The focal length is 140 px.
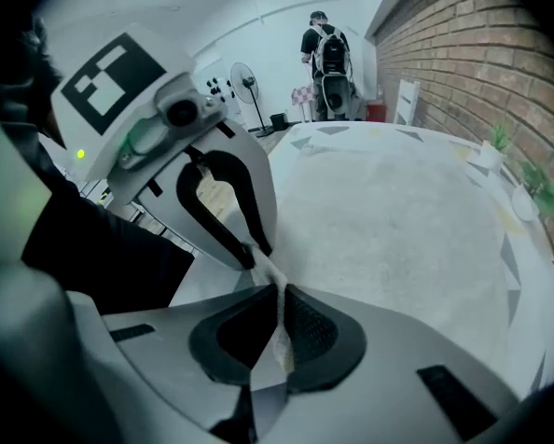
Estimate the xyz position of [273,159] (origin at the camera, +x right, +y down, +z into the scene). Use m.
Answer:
(-0.007, -0.122, 0.265)

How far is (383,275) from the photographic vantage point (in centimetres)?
9.8

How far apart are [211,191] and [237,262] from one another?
196.9 cm

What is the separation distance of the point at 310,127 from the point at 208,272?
40.5cm

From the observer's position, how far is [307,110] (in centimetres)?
193.8

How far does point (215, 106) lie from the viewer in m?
0.08

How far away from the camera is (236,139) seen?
96mm

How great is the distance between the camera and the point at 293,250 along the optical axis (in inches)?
5.43

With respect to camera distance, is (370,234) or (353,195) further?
(353,195)

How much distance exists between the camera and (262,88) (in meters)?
2.01

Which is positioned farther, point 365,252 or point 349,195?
point 349,195

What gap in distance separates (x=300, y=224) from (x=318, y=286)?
0.07 m

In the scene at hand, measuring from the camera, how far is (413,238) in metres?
0.10

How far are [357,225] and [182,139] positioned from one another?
170 millimetres

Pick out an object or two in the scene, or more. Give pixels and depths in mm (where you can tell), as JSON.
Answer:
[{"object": "backpack", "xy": [329, 53]}, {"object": "towel", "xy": [282, 339], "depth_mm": 111}]

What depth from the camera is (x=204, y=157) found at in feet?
0.30

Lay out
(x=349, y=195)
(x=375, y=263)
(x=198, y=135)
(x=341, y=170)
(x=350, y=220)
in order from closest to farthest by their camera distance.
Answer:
1. (x=198, y=135)
2. (x=375, y=263)
3. (x=350, y=220)
4. (x=349, y=195)
5. (x=341, y=170)

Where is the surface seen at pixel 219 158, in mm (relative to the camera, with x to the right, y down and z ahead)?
(-43, -48, 97)
